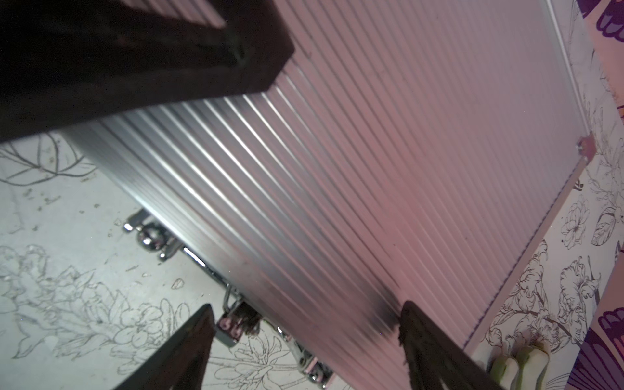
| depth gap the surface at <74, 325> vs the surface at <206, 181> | 0.04 m. |
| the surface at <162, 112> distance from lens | 0.06 m. |
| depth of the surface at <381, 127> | 0.09 m. |
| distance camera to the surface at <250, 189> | 0.07 m. |
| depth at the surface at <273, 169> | 0.07 m. |
